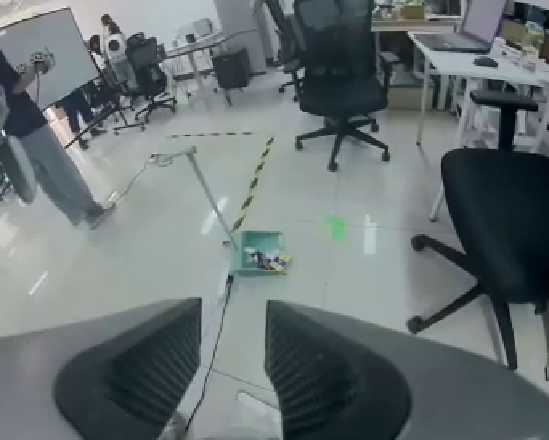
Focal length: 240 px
What distance separates the point at 142,180 from the camera? -> 6.1ft
What distance separates the point at 87,53 from the point at 142,180? -> 6.0ft
Which lies at the greater depth: the point at 98,161 or the point at 361,142? -> the point at 98,161
I'd like to know which is nearer the camera: the point at 177,36 or the point at 198,156. -> the point at 198,156
If I'm looking through this camera, how far away is the point at 87,53? -> 6.1ft
In this picture, how far from the camera is the point at 405,108? -> 6.4ft
What distance separates the point at 198,156 from the point at 361,142? -> 4.4ft
How far is the point at 177,36 away from the point at 98,161? -> 7.0ft
